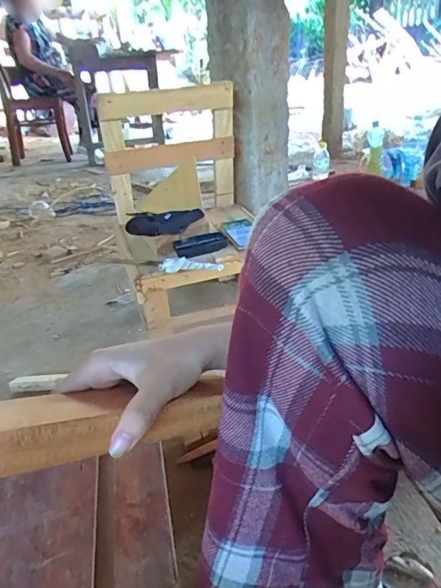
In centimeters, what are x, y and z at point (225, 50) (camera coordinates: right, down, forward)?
(1.2, -58.0, 105.2)

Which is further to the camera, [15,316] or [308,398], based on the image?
[15,316]

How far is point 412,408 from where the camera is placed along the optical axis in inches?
9.85

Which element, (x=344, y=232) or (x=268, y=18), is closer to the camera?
(x=344, y=232)

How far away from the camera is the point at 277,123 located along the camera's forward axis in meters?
1.125

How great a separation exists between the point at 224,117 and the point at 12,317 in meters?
0.769

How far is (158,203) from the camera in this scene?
3.294 feet

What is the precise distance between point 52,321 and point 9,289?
327mm

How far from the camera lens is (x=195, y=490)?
2.153 feet

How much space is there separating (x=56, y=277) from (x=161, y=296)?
0.684 meters

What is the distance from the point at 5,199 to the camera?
2.513 m

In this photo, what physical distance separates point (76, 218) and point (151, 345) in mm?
1861

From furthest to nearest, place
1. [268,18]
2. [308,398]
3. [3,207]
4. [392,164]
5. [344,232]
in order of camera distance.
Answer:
1. [3,207]
2. [392,164]
3. [268,18]
4. [308,398]
5. [344,232]

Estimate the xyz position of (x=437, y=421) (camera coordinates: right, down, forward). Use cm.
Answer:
(12.5, 7.3, 25.4)

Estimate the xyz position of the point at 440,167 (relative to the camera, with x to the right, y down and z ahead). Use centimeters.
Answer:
(12.9, -7.4, 26.0)

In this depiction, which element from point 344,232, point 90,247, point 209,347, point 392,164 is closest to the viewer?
point 344,232

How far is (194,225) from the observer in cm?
91.3

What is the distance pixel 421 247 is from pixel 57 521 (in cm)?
42.7

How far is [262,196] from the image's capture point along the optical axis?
3.857 ft

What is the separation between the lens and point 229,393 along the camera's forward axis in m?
0.299

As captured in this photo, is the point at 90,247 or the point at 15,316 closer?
the point at 15,316

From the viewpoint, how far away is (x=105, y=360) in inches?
12.83

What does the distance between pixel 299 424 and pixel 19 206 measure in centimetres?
245.6
